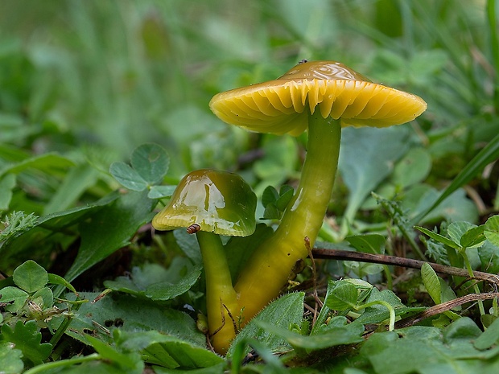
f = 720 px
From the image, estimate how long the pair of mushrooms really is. roughly 54 mm
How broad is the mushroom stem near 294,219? roughly 7 mm
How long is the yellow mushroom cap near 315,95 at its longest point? roughly 38 mm
